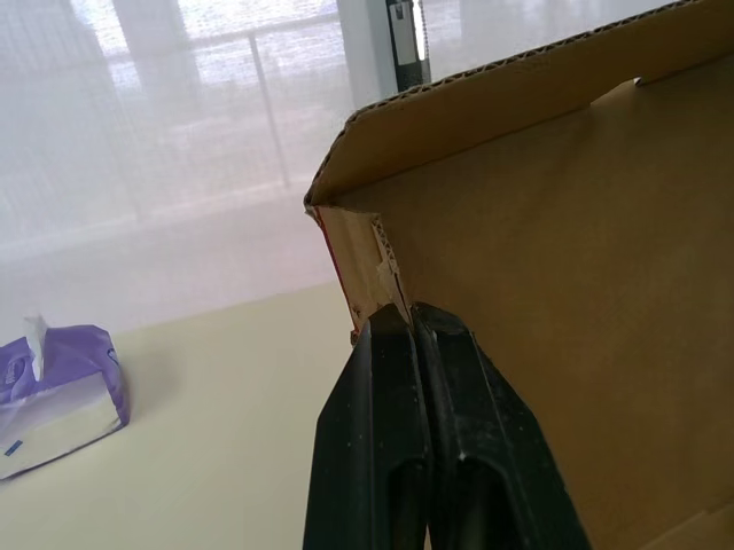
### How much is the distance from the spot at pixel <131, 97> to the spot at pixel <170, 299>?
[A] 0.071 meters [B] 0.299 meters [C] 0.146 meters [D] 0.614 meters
B

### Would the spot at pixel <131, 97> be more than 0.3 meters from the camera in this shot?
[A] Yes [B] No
A

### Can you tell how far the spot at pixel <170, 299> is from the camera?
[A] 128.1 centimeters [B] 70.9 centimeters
B

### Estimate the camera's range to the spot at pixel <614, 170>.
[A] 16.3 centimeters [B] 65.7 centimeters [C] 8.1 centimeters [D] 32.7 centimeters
A

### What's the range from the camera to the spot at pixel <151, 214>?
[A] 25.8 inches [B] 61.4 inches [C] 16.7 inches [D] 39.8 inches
A

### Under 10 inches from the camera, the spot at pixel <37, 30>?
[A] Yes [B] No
B

